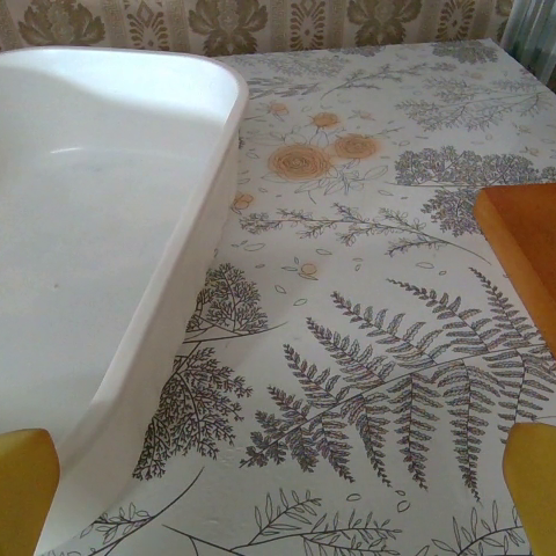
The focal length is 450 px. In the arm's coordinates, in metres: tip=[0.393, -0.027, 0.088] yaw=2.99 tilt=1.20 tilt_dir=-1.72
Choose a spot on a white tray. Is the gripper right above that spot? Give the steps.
White tray: at (70, 182)
Spot straight below the gripper: (284, 543)
Offset right in the image ≈ -0.123 m
Offset up in the image ≈ 0.193 m
Image right, in the arm's axes = (cos(yaw), sin(yaw)) = (cos(2.99), sin(2.99)) = (-0.989, 0.151)
Image up, in the arm's axes = (-sin(yaw), cos(yaw)) = (-0.151, -0.989)
Move = offset right × image right + offset up × image up = -0.123 × (-0.989, 0.151) + 0.193 × (-0.151, -0.989) = (0.093, -0.209) m
New position = tip + move = (0.393, -0.027) + (0.093, -0.209) = (0.486, -0.236) m
Distance to move = √(0.093² + (-0.209)²) = 0.229 m
Lined up (within 0.02 m)? 0.229 ≥ 0.02, so no
